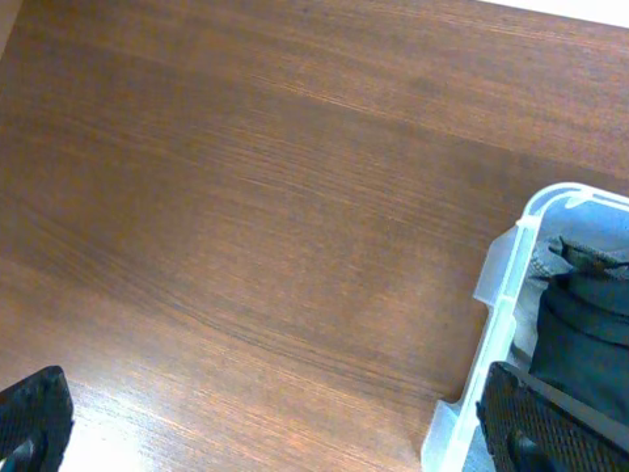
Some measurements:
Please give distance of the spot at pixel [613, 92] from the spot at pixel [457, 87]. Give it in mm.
145
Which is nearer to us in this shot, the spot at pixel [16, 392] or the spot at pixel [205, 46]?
spot at pixel [16, 392]
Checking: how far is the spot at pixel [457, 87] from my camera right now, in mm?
452
